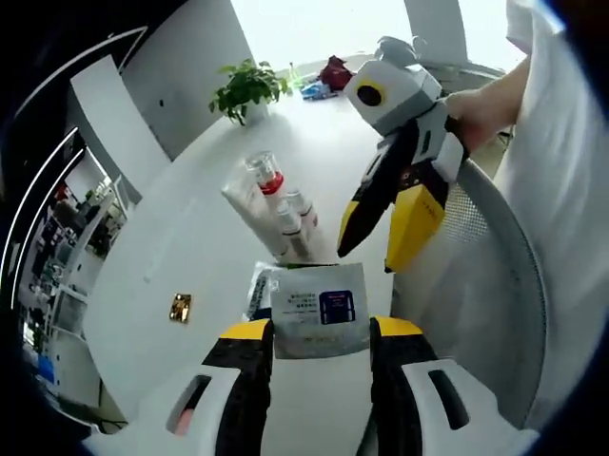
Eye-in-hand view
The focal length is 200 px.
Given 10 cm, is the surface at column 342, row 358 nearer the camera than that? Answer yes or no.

No

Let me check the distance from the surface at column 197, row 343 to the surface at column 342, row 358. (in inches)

10.1 in

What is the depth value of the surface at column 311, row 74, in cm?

128.0 cm

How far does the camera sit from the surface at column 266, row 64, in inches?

31.6 in

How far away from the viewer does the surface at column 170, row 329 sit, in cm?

31.0 cm

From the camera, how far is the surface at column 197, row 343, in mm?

281 mm

